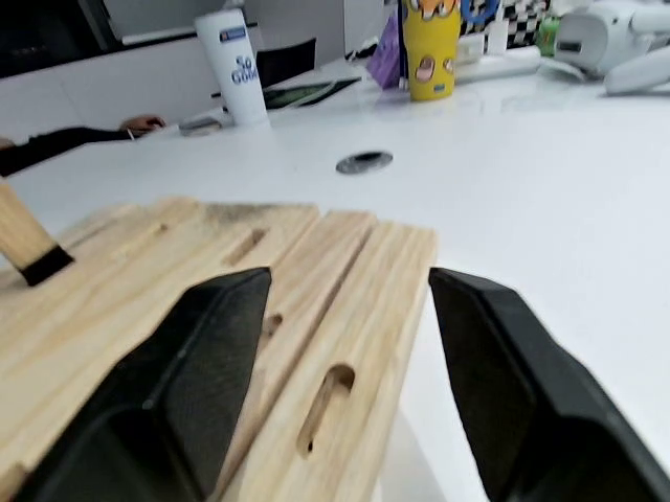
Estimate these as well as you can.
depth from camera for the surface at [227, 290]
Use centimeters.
I'd estimate 7.6 centimeters.
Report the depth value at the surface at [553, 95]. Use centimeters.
The camera is 39.8 centimeters from the surface at [553, 95].
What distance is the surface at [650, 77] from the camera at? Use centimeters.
It's 32.4 centimeters away.
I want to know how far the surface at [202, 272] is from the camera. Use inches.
It's roughly 6.7 inches from the lens.
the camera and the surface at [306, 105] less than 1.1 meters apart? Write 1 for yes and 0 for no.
1
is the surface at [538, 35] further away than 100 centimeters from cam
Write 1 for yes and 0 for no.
0
